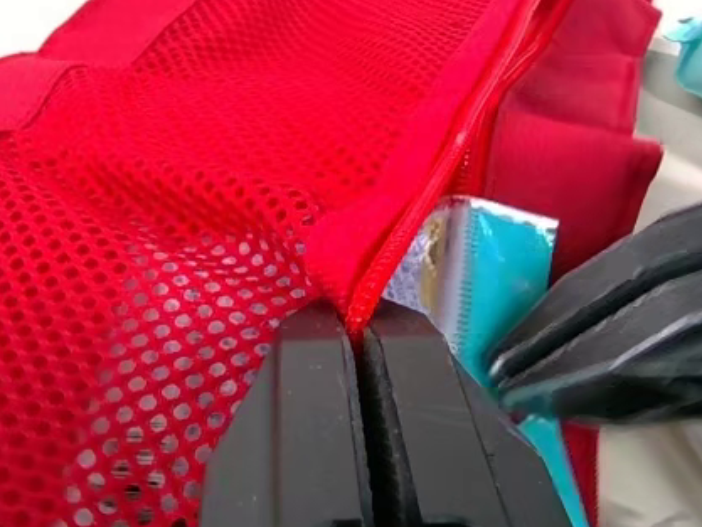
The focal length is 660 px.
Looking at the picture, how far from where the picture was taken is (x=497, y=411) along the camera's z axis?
0.225 ft

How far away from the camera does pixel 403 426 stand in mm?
66

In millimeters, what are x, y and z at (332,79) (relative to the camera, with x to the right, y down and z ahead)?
(-4, -41, 151)

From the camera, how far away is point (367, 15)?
0.566 feet

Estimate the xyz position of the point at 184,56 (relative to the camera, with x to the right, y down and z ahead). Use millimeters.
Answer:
(-40, -50, 157)

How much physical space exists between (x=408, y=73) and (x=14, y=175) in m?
0.09

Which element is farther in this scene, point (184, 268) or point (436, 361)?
point (184, 268)

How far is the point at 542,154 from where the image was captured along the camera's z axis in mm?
164

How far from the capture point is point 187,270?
112 millimetres

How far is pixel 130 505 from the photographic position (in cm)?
9.0

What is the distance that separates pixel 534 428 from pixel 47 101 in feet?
0.39

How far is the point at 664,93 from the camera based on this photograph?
227 millimetres

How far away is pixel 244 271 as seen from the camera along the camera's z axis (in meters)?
0.11

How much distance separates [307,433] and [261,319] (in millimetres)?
45

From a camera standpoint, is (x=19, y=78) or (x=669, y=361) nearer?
(x=669, y=361)

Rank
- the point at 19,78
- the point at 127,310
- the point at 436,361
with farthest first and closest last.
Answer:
the point at 19,78 > the point at 127,310 > the point at 436,361

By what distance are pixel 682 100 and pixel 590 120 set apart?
5.8cm

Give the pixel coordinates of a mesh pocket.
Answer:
[248,100]
